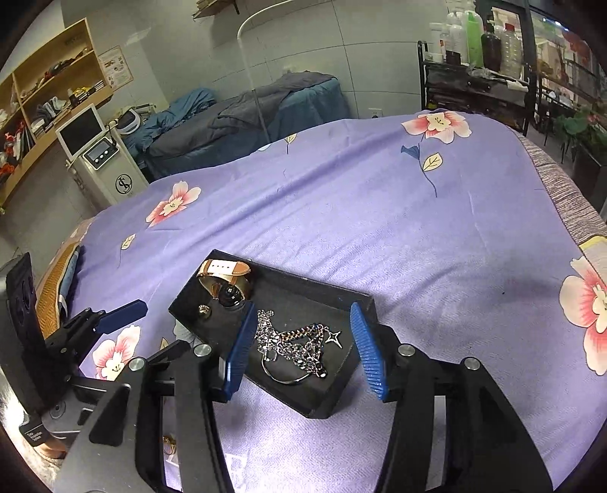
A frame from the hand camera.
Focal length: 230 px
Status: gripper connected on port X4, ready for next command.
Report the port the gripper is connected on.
The gripper is connected on port X4.
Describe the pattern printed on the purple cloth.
Pink and white flowers with leaves
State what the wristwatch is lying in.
The wristwatch is lying in the black tray.
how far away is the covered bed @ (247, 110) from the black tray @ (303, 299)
Approximately 84.6 centimeters.
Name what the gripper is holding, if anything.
Nothing
